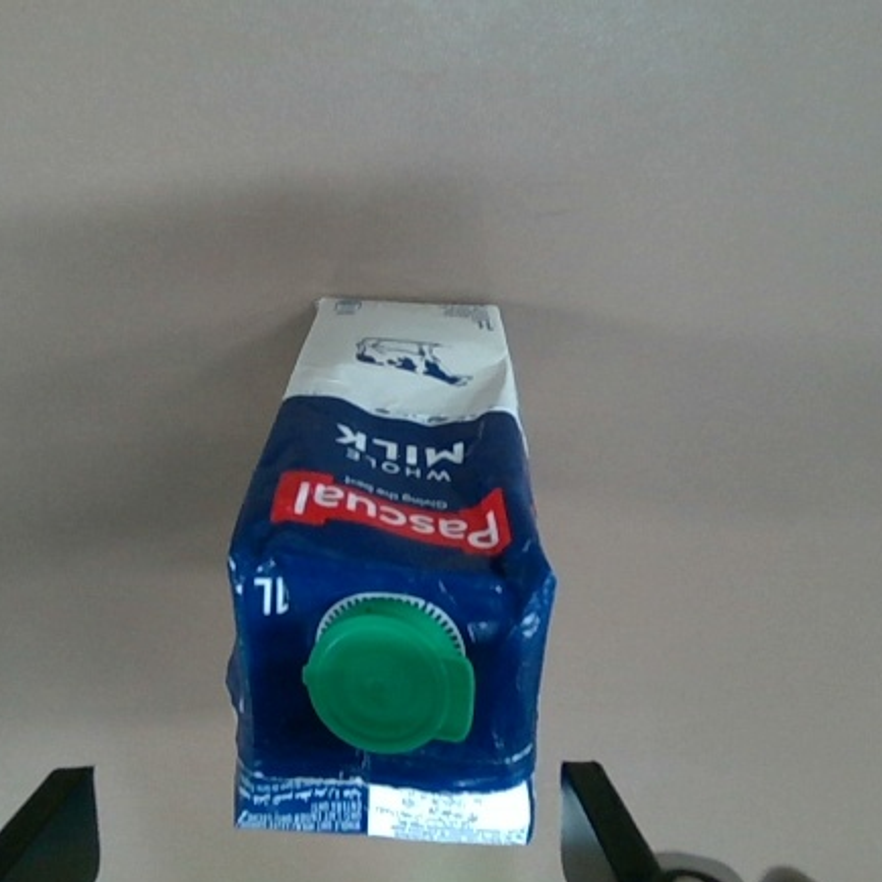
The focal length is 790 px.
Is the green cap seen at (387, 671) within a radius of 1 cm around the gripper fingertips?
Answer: Nope
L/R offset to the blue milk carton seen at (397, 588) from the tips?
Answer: Right 1.4 cm
